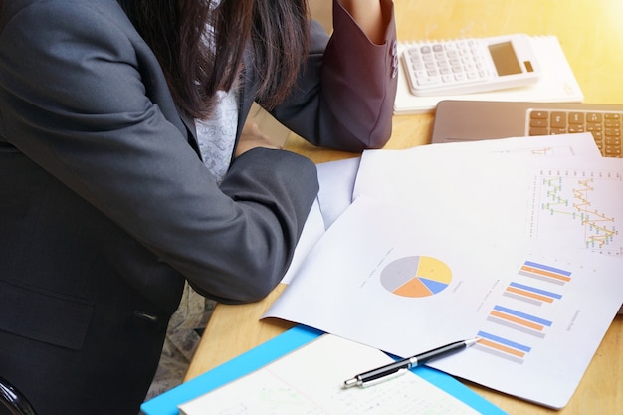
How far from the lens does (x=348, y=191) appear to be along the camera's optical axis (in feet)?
3.53

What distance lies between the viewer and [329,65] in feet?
3.91

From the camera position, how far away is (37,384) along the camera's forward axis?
1.04 metres

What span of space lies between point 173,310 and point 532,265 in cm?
45

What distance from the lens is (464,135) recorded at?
1145 mm

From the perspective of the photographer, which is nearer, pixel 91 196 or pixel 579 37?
pixel 91 196

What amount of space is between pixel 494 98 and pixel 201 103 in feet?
1.57

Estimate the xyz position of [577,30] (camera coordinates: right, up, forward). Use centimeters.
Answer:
(46, 31, 138)

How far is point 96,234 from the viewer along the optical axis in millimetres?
1010

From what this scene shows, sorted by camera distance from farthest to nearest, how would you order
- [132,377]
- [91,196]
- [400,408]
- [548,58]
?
[548,58]
[132,377]
[91,196]
[400,408]

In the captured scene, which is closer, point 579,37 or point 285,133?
point 579,37

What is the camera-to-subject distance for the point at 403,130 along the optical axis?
121 cm

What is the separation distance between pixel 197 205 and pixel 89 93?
0.54 ft

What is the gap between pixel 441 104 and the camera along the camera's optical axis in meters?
1.21

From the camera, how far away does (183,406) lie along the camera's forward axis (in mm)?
736

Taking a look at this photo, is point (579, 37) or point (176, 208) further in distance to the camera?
point (579, 37)

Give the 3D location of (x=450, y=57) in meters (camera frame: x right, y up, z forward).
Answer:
(0.22, 0.24, 1.29)

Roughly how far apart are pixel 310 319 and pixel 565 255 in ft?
0.98

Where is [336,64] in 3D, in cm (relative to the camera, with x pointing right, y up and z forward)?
(4, 21, 118)

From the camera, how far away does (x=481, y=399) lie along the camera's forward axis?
0.76 meters

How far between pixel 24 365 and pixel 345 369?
1.57 ft

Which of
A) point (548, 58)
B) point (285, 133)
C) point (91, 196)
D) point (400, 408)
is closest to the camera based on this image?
point (400, 408)

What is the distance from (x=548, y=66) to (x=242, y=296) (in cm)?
68
